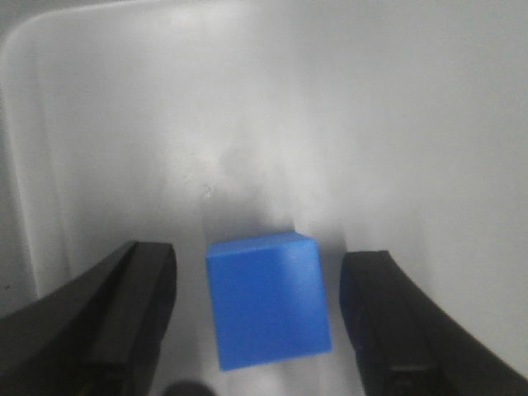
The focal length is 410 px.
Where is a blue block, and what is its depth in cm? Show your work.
Position in the image: (266, 286)
Endpoints: (212, 308), (323, 290)
Apparent span = sqrt((323 - 212)**2 + (308 - 290)**2) = 112 px
Physical span ~ 3.4 cm
Distance = focal length * physical span / apparent span = 410 * 3.4 / 112 = 12.4 cm
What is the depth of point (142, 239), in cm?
15.4
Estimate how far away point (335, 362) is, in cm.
15.2
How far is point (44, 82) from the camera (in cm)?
15.5
